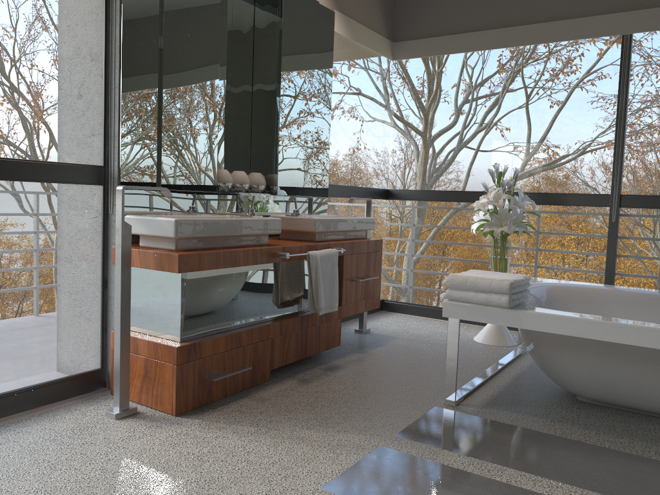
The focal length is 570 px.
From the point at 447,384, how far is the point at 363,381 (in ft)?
1.62

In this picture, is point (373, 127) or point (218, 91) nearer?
point (218, 91)

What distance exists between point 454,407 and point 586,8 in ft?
10.0

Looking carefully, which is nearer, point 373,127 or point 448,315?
point 448,315

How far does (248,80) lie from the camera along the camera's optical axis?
3.71 meters

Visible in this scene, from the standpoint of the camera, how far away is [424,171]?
56.3 ft

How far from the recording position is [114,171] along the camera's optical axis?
271 cm

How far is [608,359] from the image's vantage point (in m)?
2.59

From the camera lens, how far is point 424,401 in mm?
2781

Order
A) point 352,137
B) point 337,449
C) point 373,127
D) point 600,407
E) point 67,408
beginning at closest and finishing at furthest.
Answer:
point 337,449, point 67,408, point 600,407, point 352,137, point 373,127

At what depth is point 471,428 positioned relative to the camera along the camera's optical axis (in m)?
2.46

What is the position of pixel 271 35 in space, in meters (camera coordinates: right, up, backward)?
(-0.37, 1.32, -3.65)

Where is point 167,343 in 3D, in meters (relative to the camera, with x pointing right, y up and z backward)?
(-0.71, -0.45, -2.50)

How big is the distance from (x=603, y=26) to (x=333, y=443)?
3460mm

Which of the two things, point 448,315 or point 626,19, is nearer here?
point 448,315

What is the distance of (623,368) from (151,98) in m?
2.55

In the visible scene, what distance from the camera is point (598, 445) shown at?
2.35 meters

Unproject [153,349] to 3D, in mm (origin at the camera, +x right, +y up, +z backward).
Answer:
(-781, -475, -2533)

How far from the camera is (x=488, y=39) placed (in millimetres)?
4450

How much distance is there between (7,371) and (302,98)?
4.49m

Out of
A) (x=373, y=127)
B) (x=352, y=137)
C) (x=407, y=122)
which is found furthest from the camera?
(x=407, y=122)

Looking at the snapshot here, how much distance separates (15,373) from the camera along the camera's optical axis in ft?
19.5

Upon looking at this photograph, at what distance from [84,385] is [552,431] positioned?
214 cm
